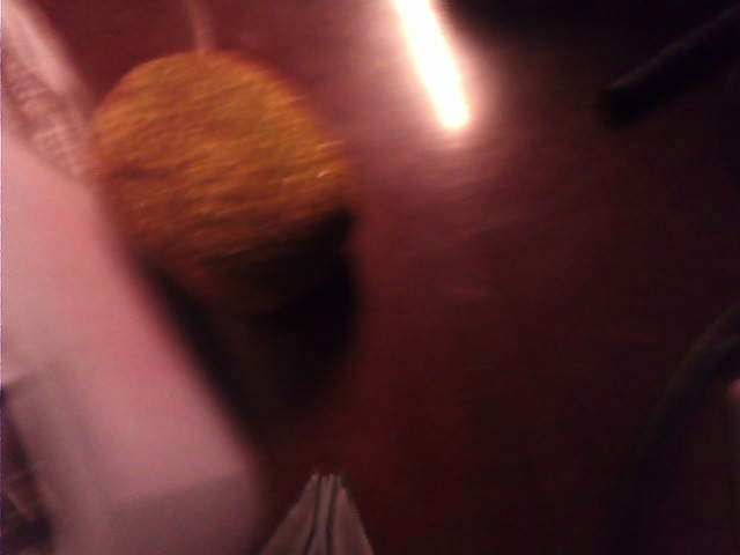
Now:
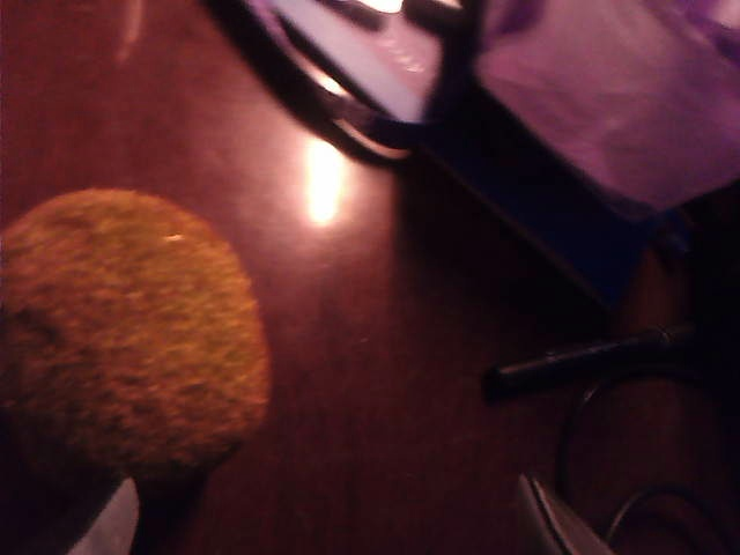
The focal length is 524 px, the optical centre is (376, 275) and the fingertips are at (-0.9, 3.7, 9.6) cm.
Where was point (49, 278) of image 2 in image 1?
[132, 136]
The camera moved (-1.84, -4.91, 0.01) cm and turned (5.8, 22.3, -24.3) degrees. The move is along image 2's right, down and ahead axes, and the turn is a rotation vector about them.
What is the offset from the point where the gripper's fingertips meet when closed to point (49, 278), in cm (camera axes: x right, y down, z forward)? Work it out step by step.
In image 1: (132, 136)
Lens distortion: small
Without the rotation = (132, 136) rotated by (-5.8, -22.3, 24.3) degrees = (-64, 2)
Parallax in y = 2 - 278 = -276 px
Pixels from centre = 2 - 275 = -273 px
Depth = (focal length * move down - pixels from centre * move ahead) / parallax = (524 * (-4.91) - (-273) * 0.01) / (-276) = (-2572.84 - (-2.73)) / (-276) = -2570.11 / (-276) = 9.3 cm
Right of the camera = (x - centre x) * depth / focal length = (49 - 376) * 9.3 / 524 = -5.8 cm
Down from the camera = (y - centre y) * depth / focal length = (278 - 275) * 9.3 / 524 = 0.1 cm
From the fingertips = (right, down, depth) - fingertips = (-5.8, 0.1, 9.3) - (-0.9, 3.7, 9.6) = (-4.9, -3.6, -0.3) cm
If I closed now, would that point be between the fingertips? no
